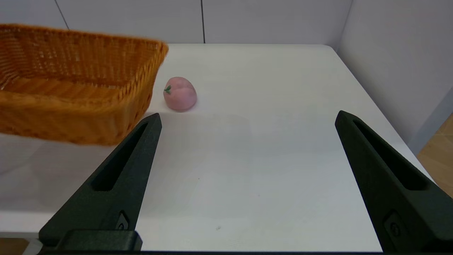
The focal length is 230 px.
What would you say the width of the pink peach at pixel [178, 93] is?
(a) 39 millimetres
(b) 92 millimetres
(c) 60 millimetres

(c) 60 millimetres

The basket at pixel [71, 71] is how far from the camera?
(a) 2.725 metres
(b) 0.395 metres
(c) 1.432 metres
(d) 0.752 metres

(b) 0.395 metres

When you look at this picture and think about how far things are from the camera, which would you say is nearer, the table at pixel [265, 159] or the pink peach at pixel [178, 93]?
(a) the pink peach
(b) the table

(b) the table

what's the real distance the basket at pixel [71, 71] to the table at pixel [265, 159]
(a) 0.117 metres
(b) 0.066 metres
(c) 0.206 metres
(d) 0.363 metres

(d) 0.363 metres

